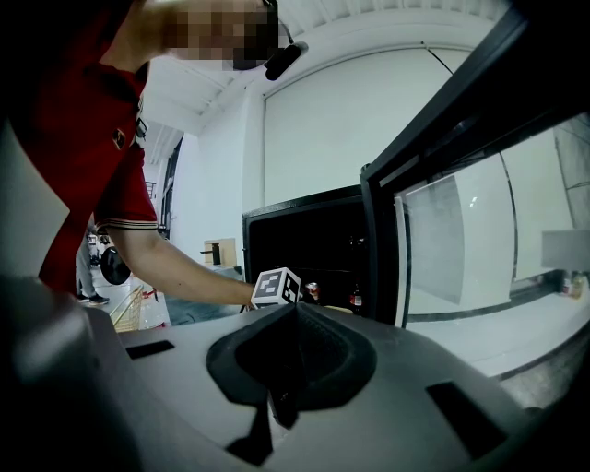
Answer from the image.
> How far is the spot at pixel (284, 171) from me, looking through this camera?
About 110.9 cm.
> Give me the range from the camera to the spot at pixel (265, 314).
Roughly 8.4 cm.
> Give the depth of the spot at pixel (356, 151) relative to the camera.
About 79.9 cm.
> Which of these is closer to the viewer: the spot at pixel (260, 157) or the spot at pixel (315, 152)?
Closer: the spot at pixel (315, 152)
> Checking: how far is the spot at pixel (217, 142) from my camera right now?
The camera is 140.0 cm from the spot at pixel (217, 142).
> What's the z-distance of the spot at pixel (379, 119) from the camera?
About 70.0 cm from the camera.
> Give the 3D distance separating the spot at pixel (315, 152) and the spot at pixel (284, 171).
~30.3 cm
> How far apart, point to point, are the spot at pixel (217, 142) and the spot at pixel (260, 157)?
Straight line: 75.3 cm.
